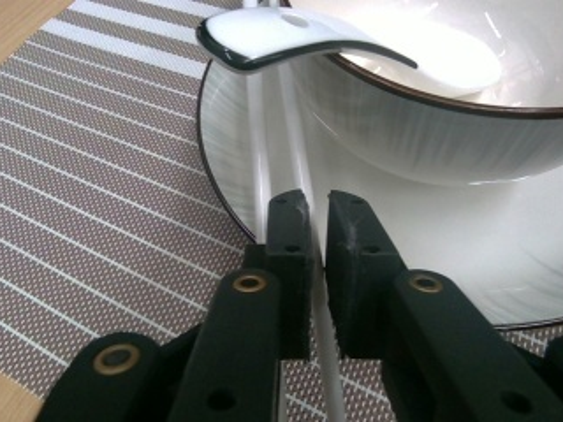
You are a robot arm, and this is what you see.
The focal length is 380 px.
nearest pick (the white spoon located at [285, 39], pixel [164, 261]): white spoon located at [285, 39]
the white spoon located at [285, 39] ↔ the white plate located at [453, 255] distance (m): 0.096
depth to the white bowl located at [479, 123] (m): 0.084
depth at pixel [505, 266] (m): 0.128
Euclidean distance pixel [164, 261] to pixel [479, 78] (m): 0.137
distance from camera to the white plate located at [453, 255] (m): 0.133
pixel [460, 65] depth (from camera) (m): 0.141
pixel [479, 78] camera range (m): 0.139
